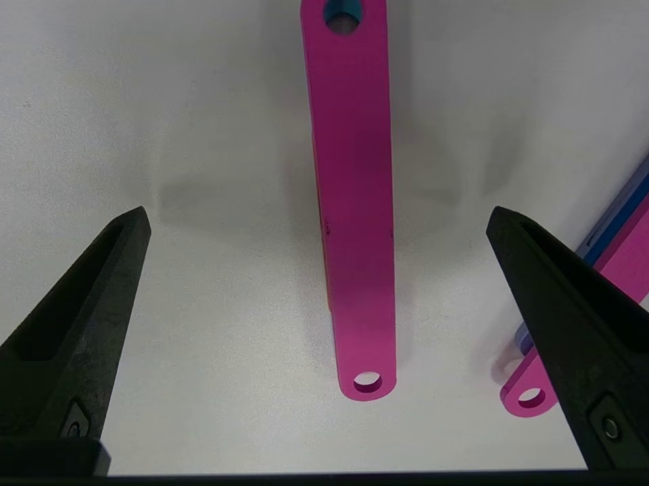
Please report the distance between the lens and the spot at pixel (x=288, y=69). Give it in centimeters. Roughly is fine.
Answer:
Somewhere near 11 cm.
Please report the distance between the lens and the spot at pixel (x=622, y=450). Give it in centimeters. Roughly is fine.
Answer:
Somewhere near 8 cm.
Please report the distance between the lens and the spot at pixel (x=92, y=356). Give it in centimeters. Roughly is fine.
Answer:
Somewhere near 8 cm.
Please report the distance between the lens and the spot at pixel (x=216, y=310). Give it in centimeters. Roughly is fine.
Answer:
Somewhere near 14 cm.
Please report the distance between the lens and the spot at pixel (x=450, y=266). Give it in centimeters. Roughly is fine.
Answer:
Somewhere near 14 cm.
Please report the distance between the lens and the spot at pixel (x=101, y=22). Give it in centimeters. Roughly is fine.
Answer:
Somewhere near 10 cm.
